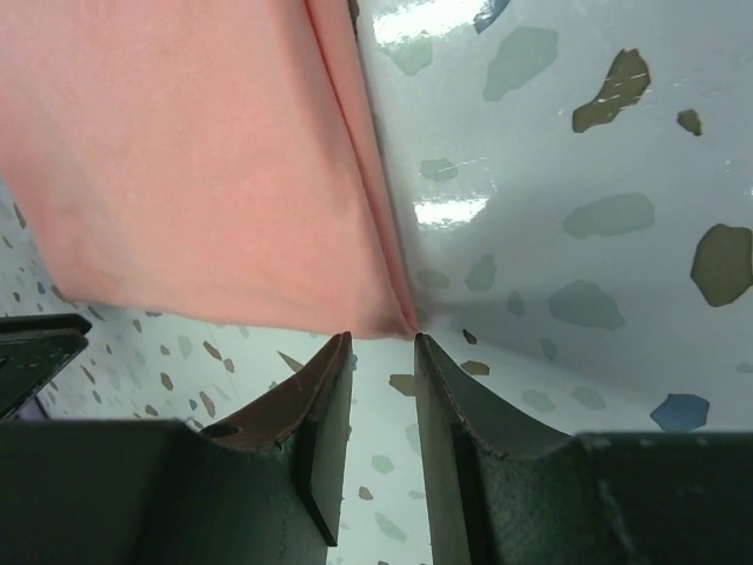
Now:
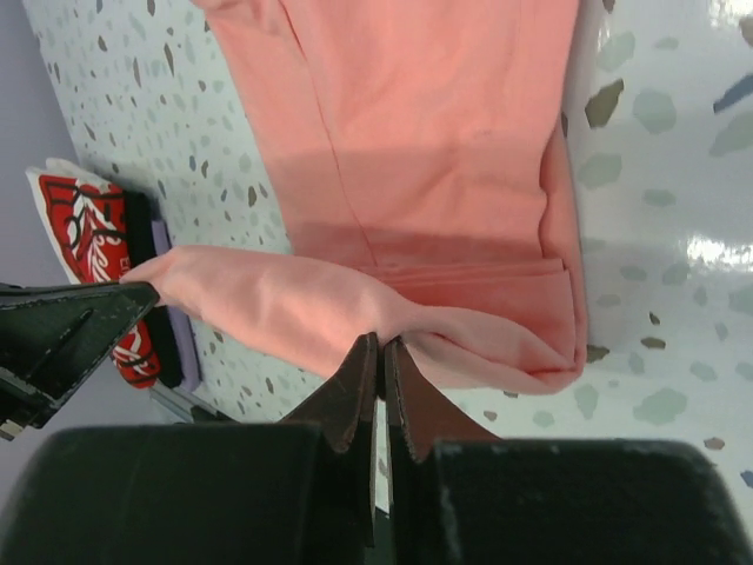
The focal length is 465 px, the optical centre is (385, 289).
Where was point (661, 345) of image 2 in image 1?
[485, 370]
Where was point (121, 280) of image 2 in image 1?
moved
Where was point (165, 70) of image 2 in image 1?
out of view
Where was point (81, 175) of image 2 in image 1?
out of view
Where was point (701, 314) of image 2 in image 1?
[522, 327]
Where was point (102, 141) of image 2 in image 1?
out of view
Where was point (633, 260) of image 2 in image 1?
[428, 261]
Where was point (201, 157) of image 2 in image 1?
out of view
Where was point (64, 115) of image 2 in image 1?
out of view
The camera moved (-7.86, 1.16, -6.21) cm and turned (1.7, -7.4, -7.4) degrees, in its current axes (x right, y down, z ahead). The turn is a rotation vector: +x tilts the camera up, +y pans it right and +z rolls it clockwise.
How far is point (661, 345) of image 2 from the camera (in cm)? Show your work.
Same point in image 1: (485, 370)
Lens distortion: small
With the camera's turn undone = (485, 370) rotated by (-1.7, 7.4, 7.4) degrees = (538, 404)
Parallax in x = 538 - 661 = -123 px
Pixels from centre = 538 - 385 = 153 px
Depth = (focal length * move right - pixels from centre * move ahead) / parallax = (465 * (-7.86) - 153 * (-6.21)) / (-123) = (-3654.9 - (-950.13)) / (-123) = -2704.77 / (-123) = 22.0 cm
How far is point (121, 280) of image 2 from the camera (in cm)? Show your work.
Same point in image 1: it moved, so can't triangulate
Depth ~ 27.5 cm
